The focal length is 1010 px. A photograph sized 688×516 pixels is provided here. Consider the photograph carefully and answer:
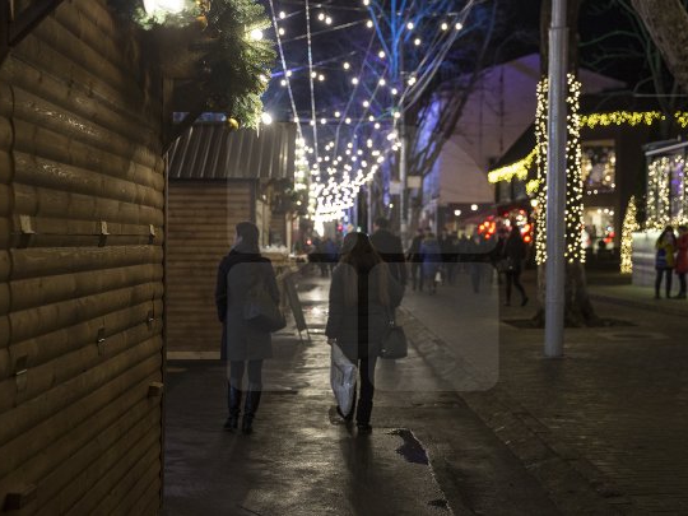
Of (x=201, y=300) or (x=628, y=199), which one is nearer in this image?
(x=201, y=300)

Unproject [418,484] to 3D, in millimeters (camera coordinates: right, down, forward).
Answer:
(532, 1617, 7187)

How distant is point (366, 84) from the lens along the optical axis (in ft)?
155

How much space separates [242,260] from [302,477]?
7.73 ft

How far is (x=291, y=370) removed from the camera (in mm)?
13430

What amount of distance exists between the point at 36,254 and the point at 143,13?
1.67 meters

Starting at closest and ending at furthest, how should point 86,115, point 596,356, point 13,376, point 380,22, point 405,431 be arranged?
1. point 13,376
2. point 86,115
3. point 405,431
4. point 596,356
5. point 380,22

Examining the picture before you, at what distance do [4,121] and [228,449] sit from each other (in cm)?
521

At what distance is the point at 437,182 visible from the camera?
64.1 metres

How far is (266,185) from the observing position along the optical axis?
18295 mm

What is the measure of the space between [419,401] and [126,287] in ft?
20.5

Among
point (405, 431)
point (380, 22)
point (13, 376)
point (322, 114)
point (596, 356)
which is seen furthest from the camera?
point (322, 114)

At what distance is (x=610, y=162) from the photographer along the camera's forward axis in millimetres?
44627

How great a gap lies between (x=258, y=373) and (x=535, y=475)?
107 inches

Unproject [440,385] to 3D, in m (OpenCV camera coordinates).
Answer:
(1.18, 1.56, 12.34)

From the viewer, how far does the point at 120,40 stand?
16.8 feet

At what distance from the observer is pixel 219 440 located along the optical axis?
28.5 feet

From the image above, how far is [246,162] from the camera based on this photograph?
15.0 m

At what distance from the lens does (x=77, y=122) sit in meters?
4.39

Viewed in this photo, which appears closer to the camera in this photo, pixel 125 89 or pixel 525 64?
pixel 125 89

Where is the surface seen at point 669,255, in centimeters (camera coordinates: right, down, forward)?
(794, -6, 2446)

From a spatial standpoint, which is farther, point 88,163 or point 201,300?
point 201,300

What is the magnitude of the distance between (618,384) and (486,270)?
25.9 metres
